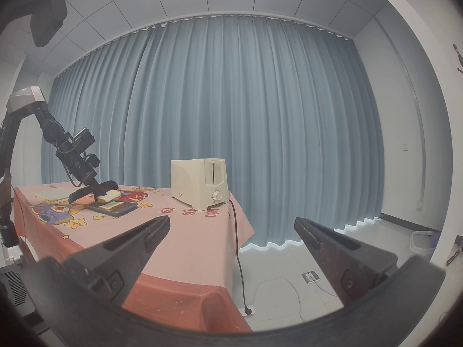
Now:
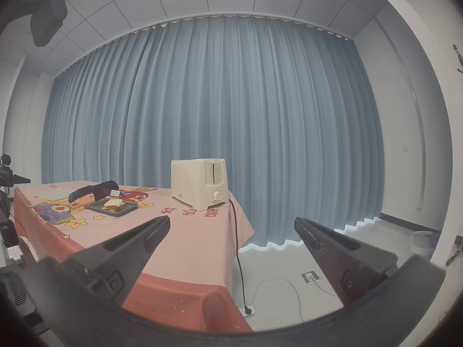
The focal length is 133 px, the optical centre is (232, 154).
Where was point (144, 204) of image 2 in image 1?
[143, 204]
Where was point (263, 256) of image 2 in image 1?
[263, 256]
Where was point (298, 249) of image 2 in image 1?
[298, 249]
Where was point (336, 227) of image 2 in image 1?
[336, 227]
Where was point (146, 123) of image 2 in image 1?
[146, 123]
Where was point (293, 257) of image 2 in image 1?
[293, 257]
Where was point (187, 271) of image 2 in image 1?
[187, 272]
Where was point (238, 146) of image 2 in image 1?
[238, 146]
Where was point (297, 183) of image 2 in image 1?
[297, 183]
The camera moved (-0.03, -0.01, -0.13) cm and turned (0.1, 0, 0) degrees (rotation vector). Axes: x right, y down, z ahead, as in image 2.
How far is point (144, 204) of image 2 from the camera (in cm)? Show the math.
Match in image 1: (143, 204)
Lens distortion: too large to triangulate
Estimated depth ≈ 40.7 cm
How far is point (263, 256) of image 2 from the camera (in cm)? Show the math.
Match in image 1: (263, 256)
Lens distortion: too large to triangulate
Estimated depth ≈ 106.8 cm
